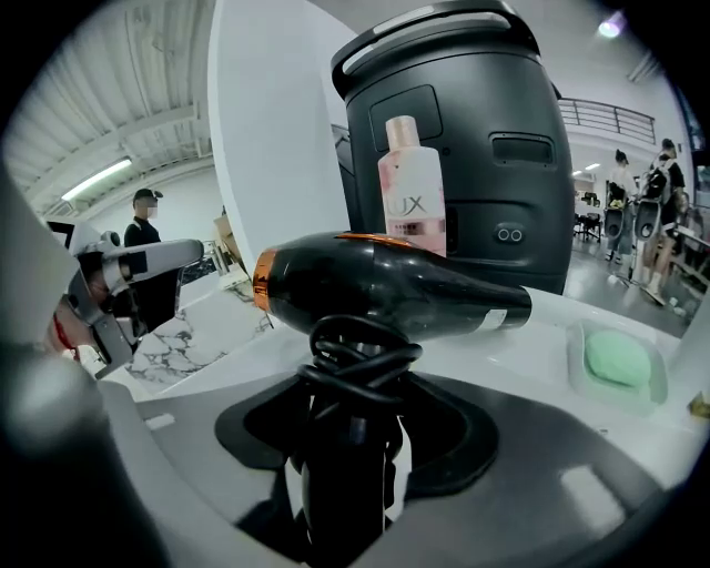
[request] i need the depth for the spot at pixel (421, 284)
Reply in plain English.
[reply] The depth is 91 mm.
[request] Tell me the distance from the camera to the bottle. Reply in plain English.
[reply] About 138 mm.
[request] Find the hair dryer. Give the pixel, then the depth in millimetres.
[reply] (378, 283), 90 mm
[request] Please tell me the depth of the spot at pixel (463, 179) as seen from the camera. Reply in plain English.
[reply] That's 247 mm.
